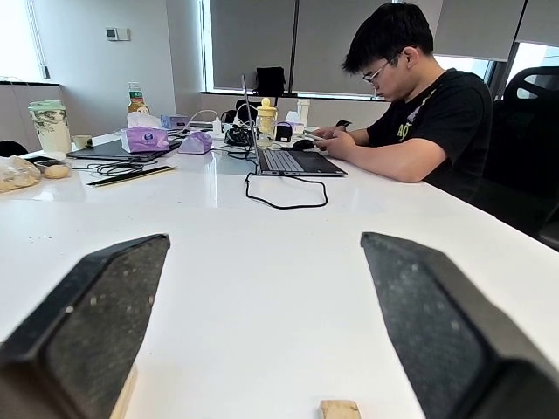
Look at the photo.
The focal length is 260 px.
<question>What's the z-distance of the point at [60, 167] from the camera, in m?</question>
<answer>About 0.608 m.</answer>
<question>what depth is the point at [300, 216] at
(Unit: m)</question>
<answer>About 0.470 m.</answer>
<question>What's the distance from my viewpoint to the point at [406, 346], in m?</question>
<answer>About 0.074 m.</answer>
